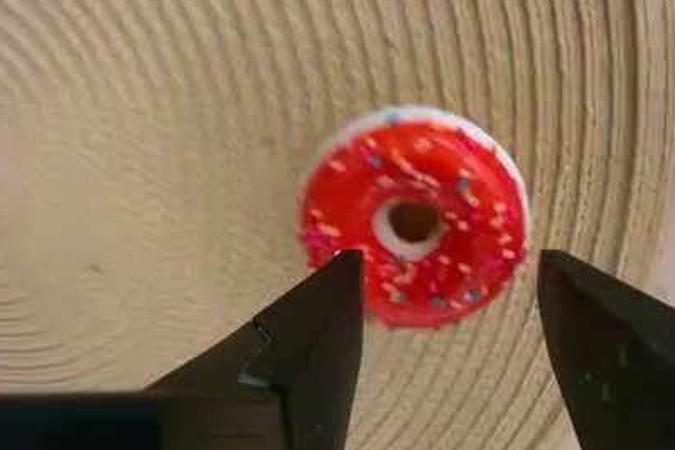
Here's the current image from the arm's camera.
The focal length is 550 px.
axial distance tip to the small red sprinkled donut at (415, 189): 0.3 in
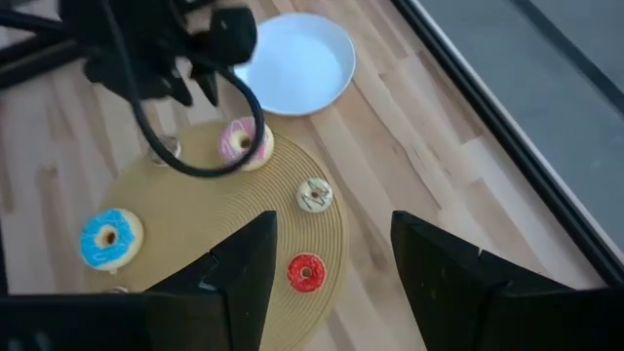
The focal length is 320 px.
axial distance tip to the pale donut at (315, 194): 12.2 in
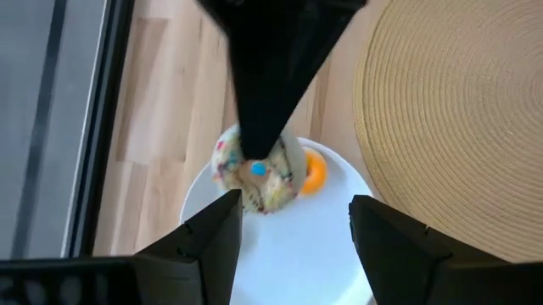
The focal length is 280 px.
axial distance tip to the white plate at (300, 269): 4.6 in
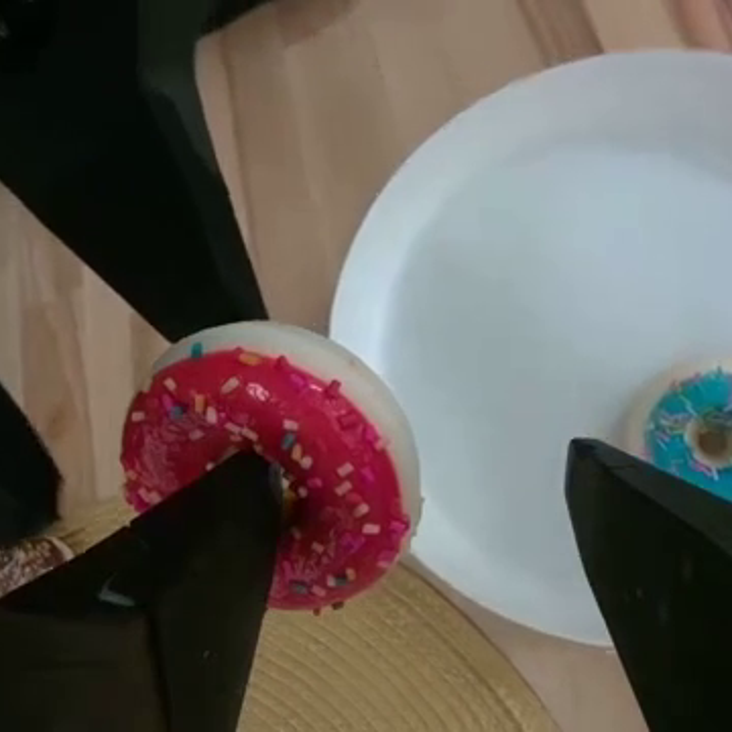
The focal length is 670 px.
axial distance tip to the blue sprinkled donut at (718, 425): 3.2 in
